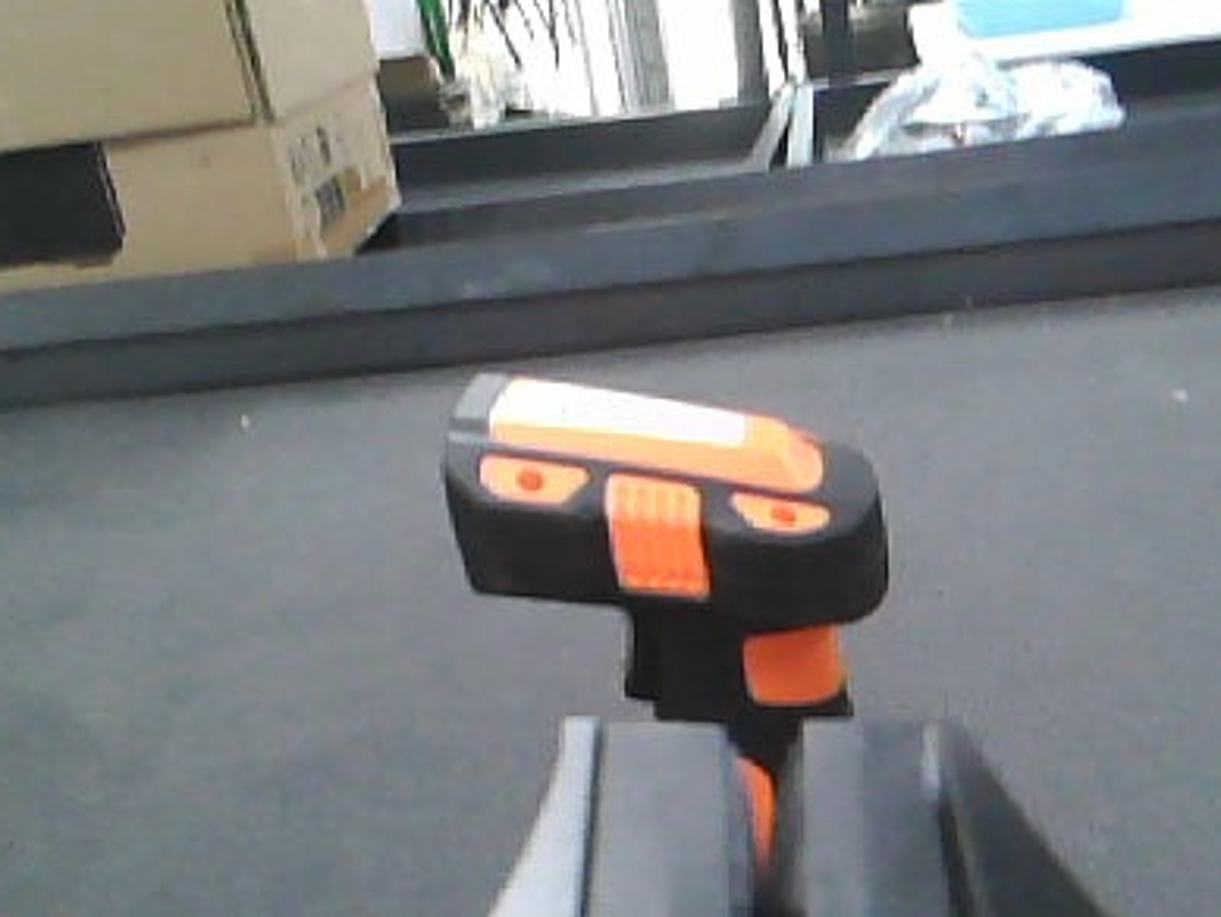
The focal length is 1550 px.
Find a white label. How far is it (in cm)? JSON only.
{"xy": [535, 403], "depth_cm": 36.7}
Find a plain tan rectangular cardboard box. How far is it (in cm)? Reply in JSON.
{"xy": [215, 10], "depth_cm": 96.2}
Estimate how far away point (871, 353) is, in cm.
91.8
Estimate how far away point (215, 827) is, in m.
0.556
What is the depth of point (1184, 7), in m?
2.291
